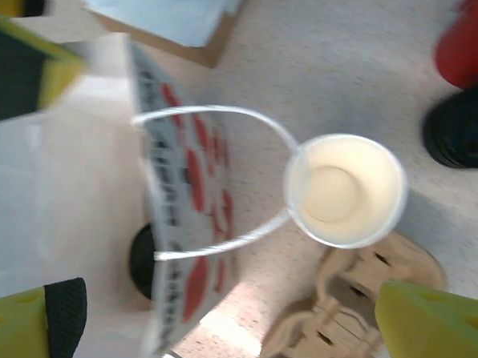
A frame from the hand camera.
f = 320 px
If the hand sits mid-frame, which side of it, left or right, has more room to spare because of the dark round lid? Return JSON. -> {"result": "right"}
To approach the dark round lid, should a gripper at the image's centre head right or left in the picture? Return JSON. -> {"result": "left"}
